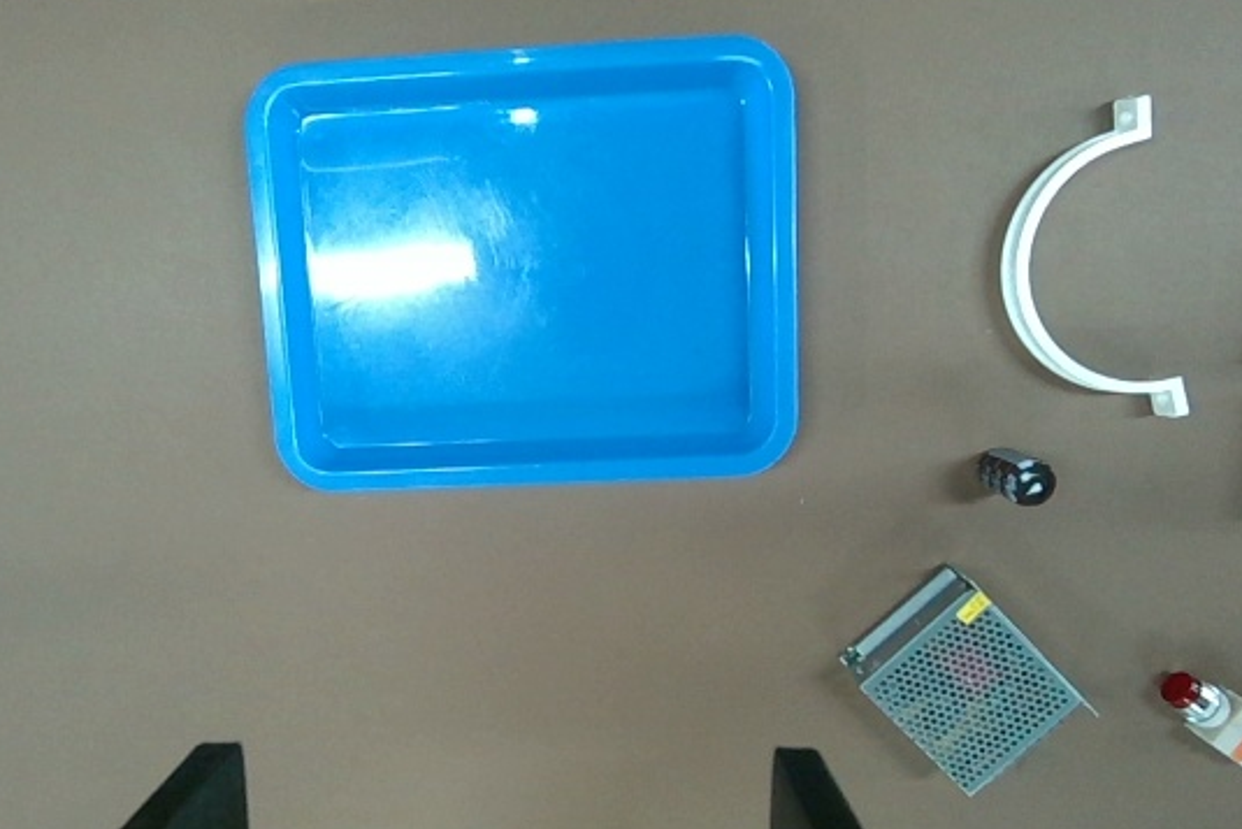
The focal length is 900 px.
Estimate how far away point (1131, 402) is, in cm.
58.5
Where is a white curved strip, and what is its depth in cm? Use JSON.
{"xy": [1131, 112], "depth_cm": 53.8}
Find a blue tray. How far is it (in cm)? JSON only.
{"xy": [528, 249], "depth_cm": 58.3}
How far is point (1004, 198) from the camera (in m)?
0.57
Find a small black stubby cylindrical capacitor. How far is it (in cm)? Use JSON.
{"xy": [1013, 472], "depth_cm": 55.0}
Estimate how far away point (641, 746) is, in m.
0.64
